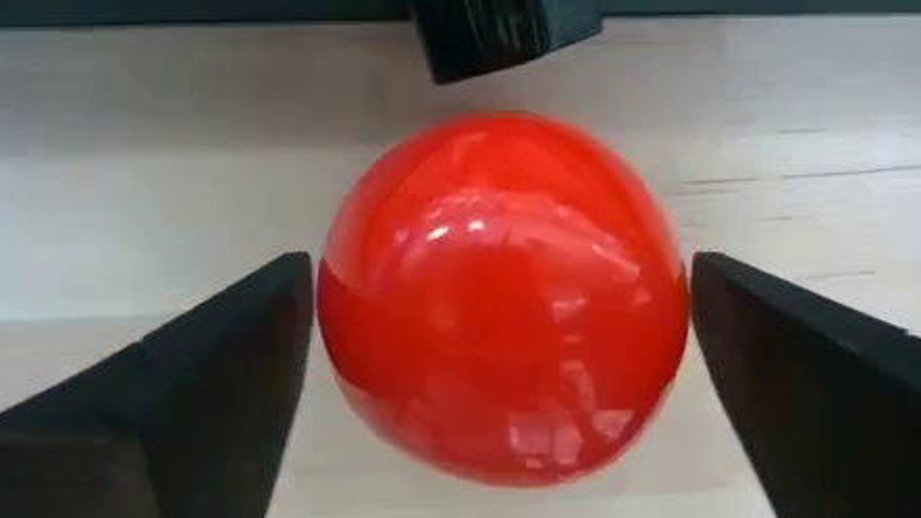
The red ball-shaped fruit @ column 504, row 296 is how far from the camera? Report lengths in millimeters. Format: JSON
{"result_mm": 87}
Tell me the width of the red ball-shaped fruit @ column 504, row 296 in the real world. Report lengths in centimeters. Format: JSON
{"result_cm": 5.2}
